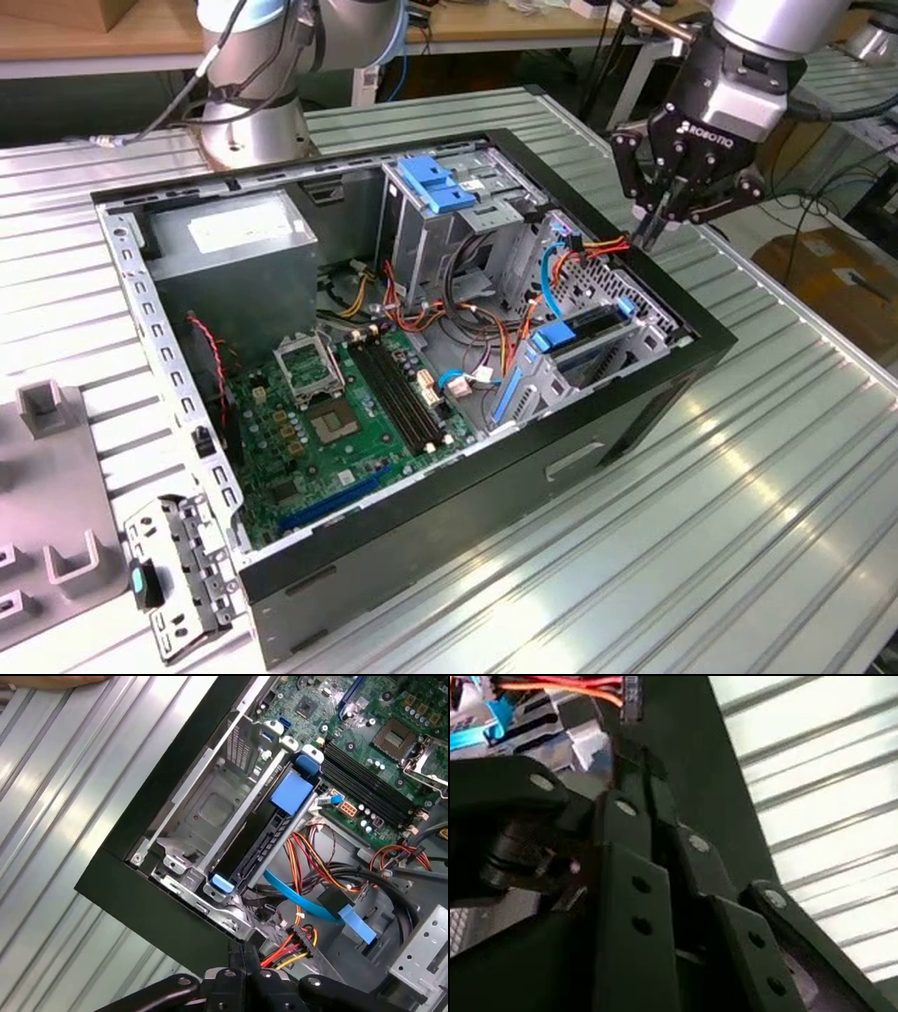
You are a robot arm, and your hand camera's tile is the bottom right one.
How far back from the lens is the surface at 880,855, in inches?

17.8 inches

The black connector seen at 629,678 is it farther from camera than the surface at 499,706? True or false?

False

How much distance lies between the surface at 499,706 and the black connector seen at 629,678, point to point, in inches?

3.9 inches

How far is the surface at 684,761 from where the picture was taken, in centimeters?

18.8 centimeters

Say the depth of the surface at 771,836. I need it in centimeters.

42.7 centimeters

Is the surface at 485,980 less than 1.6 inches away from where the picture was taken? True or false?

False

